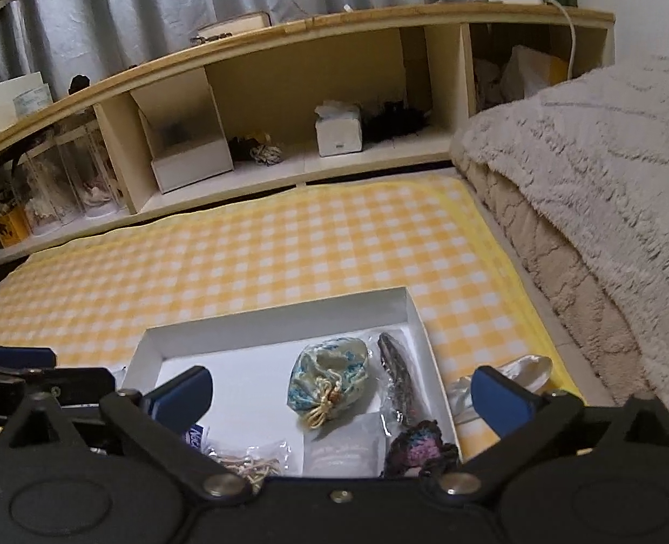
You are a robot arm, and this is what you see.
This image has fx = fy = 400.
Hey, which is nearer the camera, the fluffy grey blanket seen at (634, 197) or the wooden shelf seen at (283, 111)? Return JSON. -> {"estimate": "fluffy grey blanket"}
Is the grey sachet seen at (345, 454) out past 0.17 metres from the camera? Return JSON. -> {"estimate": true}
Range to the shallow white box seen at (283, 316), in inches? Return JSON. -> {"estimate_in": 17}
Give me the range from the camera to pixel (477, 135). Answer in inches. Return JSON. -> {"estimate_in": 22}
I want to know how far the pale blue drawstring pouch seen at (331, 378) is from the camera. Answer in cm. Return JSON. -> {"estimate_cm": 35}
